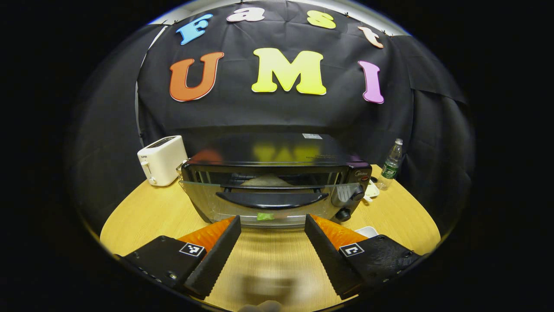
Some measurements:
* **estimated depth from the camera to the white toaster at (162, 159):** 33.9 cm
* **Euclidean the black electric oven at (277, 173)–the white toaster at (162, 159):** 40.1 cm
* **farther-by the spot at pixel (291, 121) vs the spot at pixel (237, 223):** 41.8 cm
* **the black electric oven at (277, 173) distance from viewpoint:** 18.5 cm
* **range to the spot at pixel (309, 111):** 53.4 cm
